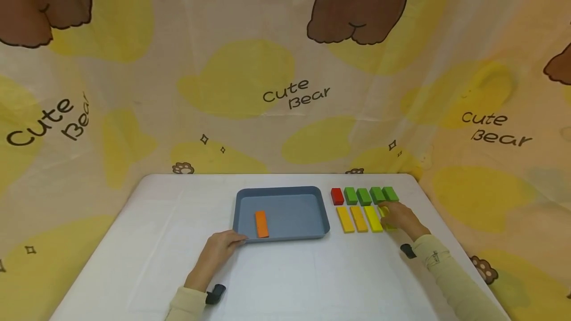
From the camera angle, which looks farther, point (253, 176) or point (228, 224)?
point (253, 176)

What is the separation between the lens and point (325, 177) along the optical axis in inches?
32.01

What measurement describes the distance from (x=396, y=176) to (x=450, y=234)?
0.858ft

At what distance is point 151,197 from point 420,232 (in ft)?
2.55

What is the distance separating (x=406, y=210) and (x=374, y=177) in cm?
24.0

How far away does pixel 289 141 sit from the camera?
2.270 feet

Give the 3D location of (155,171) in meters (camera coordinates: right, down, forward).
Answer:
(-0.467, 0.044, 0.742)

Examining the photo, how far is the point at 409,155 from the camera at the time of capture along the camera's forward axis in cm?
78.7

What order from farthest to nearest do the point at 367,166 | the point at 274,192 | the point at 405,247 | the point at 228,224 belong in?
the point at 367,166, the point at 274,192, the point at 228,224, the point at 405,247

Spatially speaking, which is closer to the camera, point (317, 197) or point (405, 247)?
point (405, 247)

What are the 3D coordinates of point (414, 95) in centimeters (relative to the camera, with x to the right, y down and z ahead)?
(36.6, -20.8, 61.5)

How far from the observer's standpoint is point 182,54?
0.48 m

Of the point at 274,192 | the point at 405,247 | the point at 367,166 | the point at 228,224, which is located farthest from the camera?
the point at 367,166

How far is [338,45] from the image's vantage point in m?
0.49

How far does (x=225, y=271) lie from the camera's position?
532 millimetres

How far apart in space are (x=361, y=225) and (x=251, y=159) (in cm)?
42.6

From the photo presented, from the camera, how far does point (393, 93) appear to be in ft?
1.97

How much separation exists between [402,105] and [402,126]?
0.286 ft

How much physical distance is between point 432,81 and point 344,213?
0.49 metres

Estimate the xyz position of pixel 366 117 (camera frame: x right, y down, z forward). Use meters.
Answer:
(0.238, -0.146, 0.642)

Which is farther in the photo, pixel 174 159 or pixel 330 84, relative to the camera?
pixel 174 159

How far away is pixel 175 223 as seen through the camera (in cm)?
63.1

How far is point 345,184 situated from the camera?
752 millimetres
